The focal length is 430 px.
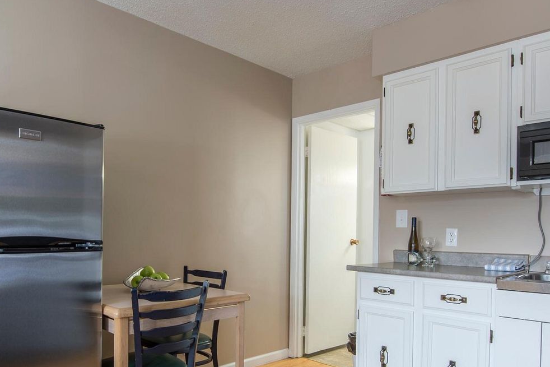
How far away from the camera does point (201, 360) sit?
308cm

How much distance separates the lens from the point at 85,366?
1.77 metres

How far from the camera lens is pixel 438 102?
2977mm

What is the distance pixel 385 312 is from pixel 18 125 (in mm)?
2252

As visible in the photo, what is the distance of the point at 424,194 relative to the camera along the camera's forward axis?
3.22 meters

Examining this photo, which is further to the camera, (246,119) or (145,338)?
(246,119)

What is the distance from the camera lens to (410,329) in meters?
2.60

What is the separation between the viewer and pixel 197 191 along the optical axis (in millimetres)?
3295

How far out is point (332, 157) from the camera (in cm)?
439

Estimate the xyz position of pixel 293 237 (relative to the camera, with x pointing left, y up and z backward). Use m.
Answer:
(-0.15, -0.52, -4.02)

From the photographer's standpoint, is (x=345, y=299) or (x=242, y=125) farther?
(x=345, y=299)

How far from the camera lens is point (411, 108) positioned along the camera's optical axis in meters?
3.10

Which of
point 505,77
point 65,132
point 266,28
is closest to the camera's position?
point 65,132

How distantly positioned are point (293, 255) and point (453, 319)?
1757mm

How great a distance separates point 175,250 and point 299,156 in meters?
1.57

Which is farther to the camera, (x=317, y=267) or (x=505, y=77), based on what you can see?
(x=317, y=267)

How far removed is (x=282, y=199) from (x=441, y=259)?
1489 mm

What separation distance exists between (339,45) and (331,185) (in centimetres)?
133

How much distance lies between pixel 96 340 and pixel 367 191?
3.60 metres

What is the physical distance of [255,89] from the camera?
3865 mm

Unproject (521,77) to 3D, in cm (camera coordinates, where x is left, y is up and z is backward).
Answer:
(-136, 57, -269)

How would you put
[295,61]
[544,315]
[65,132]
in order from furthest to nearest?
1. [295,61]
2. [544,315]
3. [65,132]

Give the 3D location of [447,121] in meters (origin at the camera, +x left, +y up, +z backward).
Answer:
(-1.06, 0.36, -2.92)
